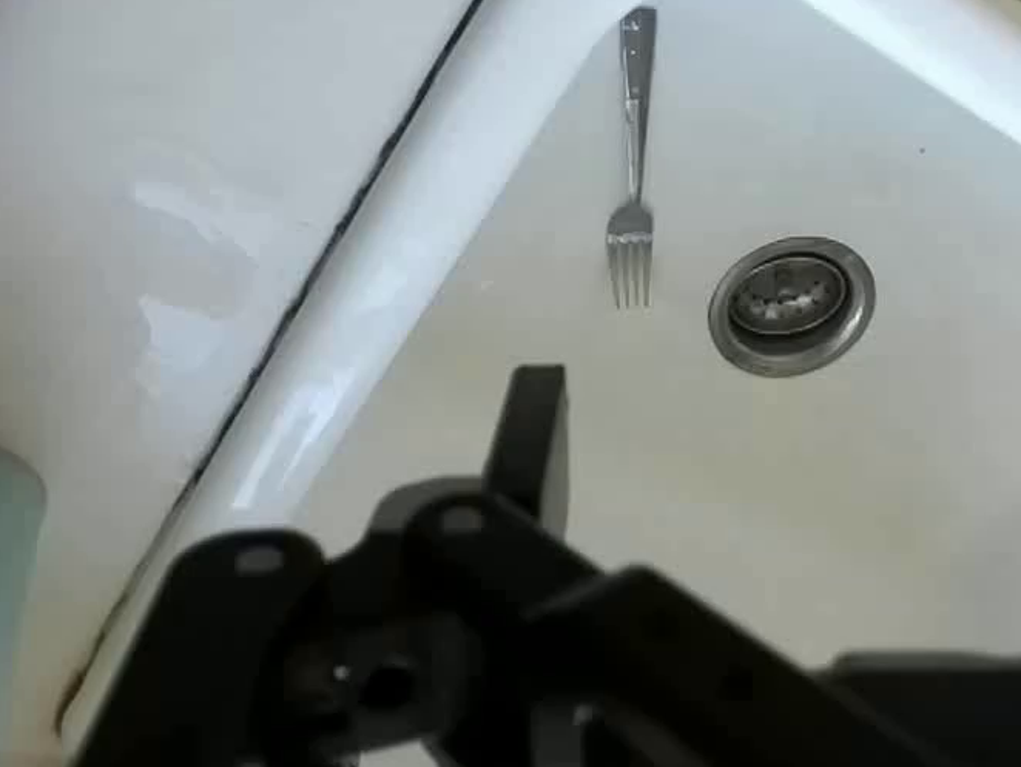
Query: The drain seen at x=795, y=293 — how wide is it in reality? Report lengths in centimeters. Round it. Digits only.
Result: 11
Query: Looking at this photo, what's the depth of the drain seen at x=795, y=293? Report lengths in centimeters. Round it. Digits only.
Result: 75
